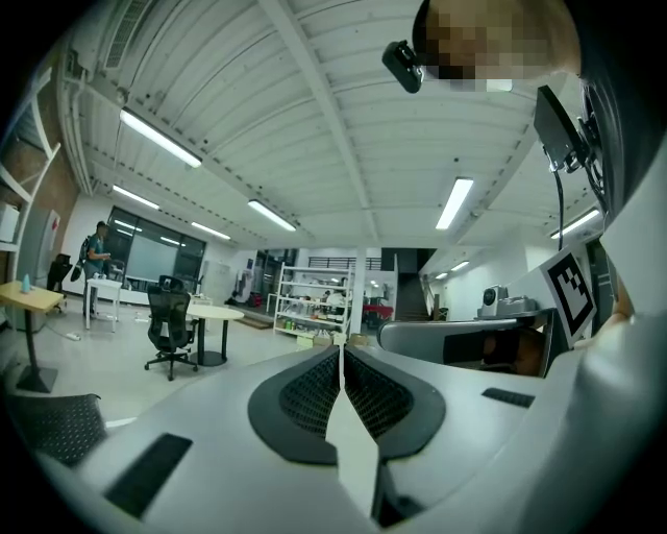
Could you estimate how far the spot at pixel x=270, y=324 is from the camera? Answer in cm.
446.9

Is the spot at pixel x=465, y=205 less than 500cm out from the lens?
Yes

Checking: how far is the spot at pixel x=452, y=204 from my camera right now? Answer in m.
1.812

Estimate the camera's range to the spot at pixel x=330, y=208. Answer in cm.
314.2

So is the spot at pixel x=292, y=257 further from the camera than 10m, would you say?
No

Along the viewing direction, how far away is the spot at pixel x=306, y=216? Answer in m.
3.575

